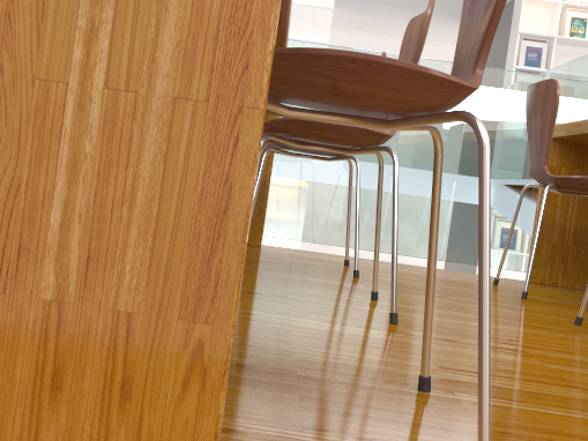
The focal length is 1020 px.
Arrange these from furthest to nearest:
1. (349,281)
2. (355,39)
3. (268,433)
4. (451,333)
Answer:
(355,39) > (349,281) > (451,333) > (268,433)

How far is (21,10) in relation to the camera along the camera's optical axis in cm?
69

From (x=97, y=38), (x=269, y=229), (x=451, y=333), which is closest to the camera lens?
(x=97, y=38)

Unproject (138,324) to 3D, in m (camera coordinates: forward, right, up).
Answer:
(0.70, -0.11, -0.07)

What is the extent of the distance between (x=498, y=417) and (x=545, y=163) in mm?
2106

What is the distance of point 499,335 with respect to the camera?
2229 mm

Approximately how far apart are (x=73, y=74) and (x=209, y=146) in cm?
11

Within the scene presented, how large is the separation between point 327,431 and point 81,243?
0.52m

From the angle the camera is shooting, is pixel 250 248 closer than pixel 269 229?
Yes

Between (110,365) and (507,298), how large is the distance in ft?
8.53

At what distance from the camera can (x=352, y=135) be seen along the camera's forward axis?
7.14ft

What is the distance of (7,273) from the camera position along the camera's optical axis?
27.4 inches

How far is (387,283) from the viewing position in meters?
3.09

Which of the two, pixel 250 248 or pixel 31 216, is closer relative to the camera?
pixel 31 216

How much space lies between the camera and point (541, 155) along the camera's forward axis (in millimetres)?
3384

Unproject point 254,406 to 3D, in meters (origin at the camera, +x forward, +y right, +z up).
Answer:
(1.19, -0.05, -0.22)

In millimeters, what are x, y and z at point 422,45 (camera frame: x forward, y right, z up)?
(2158, 266, 366)

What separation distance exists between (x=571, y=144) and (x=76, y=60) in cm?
353

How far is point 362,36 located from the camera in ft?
45.6

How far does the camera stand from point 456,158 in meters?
4.03

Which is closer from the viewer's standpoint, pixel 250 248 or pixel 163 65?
pixel 163 65

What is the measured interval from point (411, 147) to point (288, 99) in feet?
9.30

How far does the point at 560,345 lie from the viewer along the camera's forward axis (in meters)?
2.21
